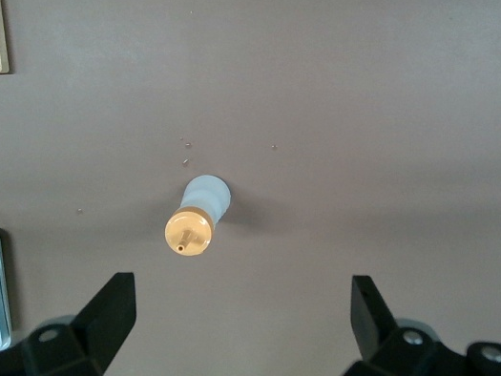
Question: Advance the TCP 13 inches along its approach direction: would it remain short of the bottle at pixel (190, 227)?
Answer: no

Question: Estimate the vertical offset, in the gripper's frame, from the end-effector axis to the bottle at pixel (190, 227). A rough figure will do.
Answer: down 6 centimetres

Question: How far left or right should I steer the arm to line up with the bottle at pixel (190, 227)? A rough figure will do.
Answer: left 8 centimetres

